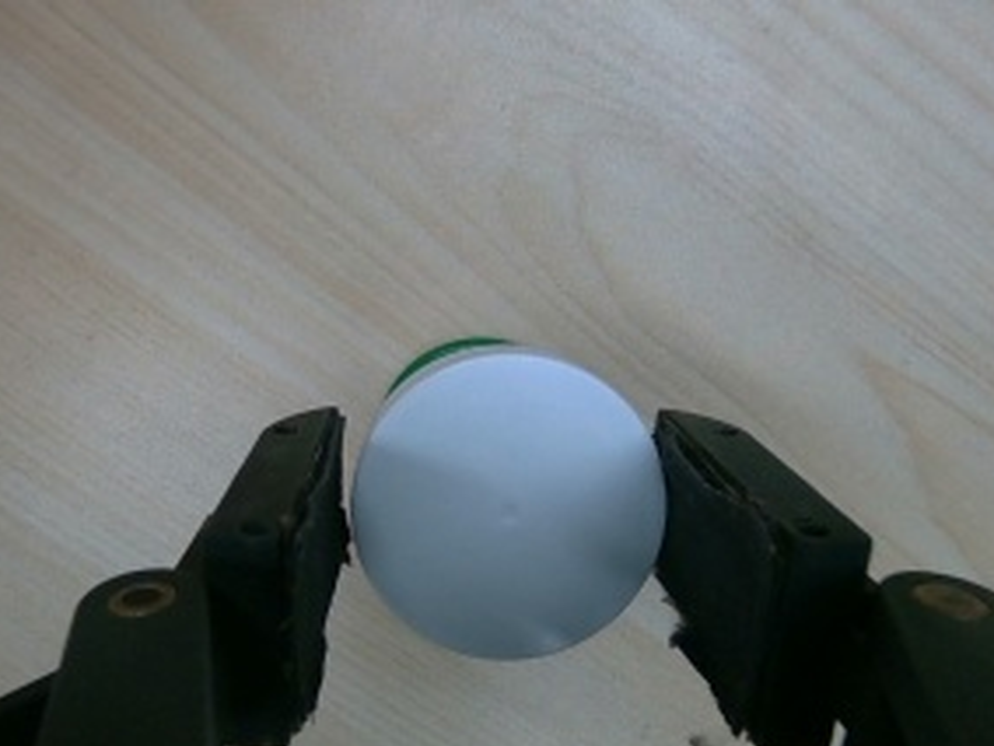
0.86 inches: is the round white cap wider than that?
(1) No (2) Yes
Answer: 2
